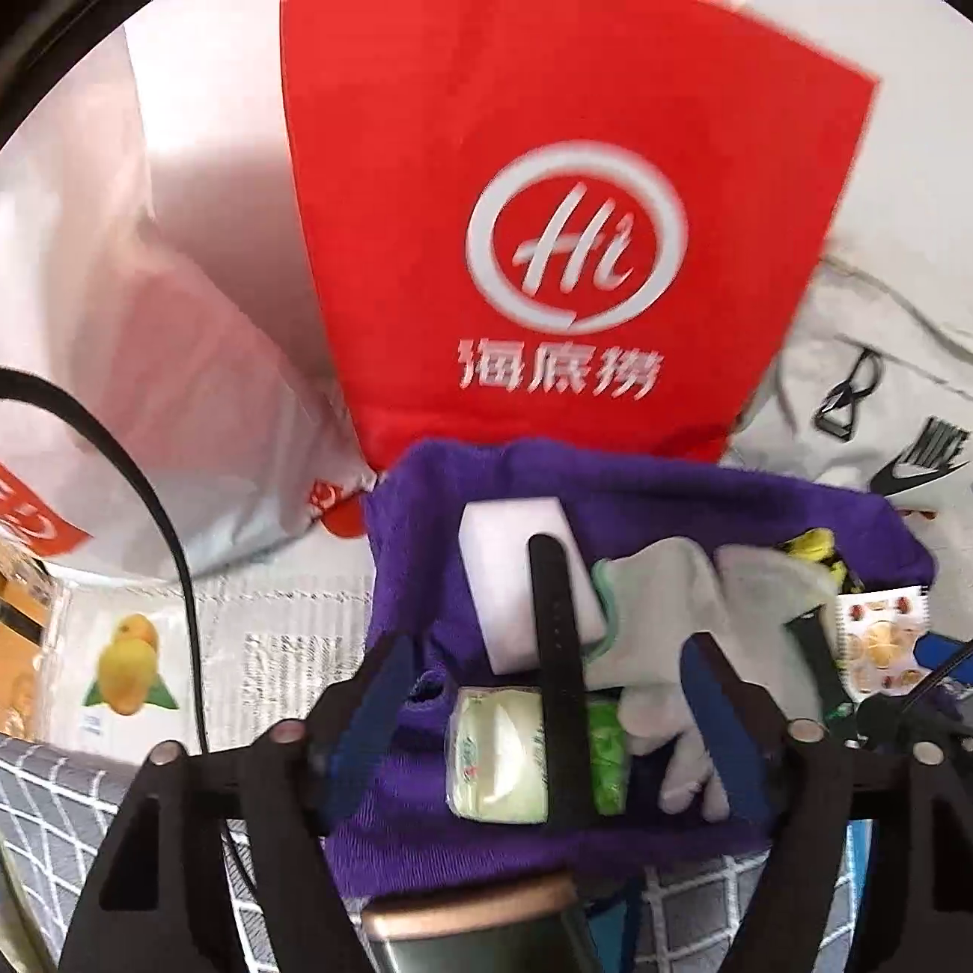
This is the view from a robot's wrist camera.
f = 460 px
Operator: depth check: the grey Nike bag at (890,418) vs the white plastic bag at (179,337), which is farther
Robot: grey Nike bag
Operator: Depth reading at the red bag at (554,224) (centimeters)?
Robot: 14.8
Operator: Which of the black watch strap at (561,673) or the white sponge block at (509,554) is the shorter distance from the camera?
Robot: black watch strap
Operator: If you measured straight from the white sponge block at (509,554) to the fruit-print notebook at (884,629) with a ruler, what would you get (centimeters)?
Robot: 21.9
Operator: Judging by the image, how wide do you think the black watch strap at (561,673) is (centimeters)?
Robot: 1.9
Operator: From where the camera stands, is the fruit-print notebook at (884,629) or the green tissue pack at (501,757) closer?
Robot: green tissue pack
